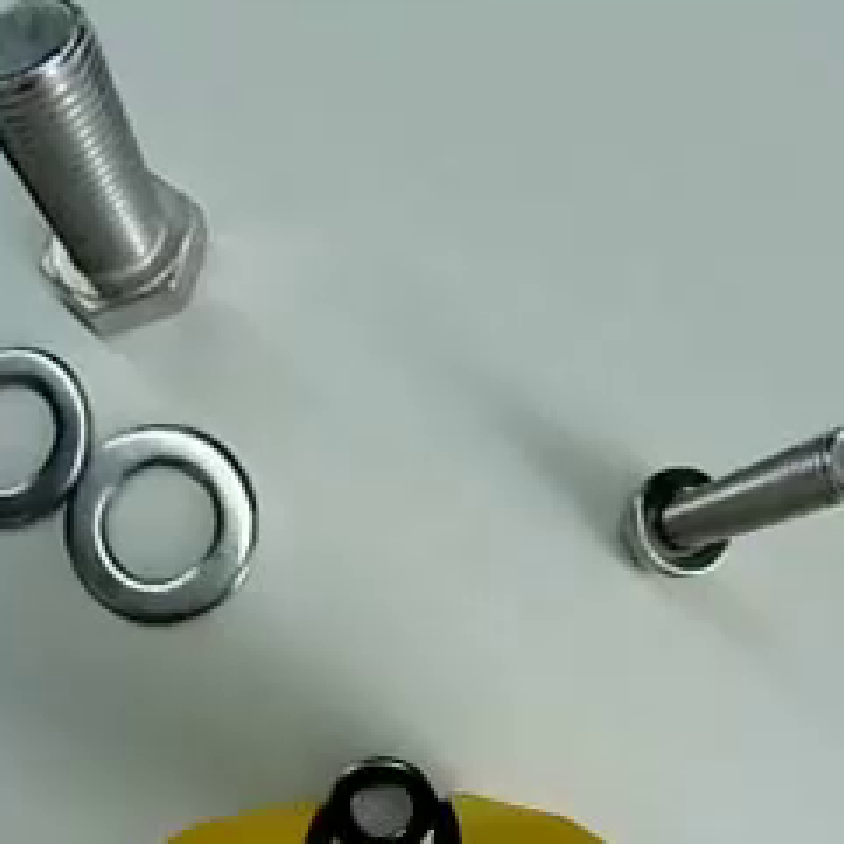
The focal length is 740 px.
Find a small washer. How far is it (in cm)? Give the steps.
Location: (148, 446)
Edges: (161, 429), (161, 621)
Span in pixels = 621 - 429 = 192 px
Actual span ≈ 3.5 cm
Distance from the camera = focal length × actual span / span in pixels = 740 × 3.5 / 192 = 13.5 cm
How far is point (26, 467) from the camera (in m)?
0.133
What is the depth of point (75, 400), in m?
0.135
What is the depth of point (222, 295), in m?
0.141
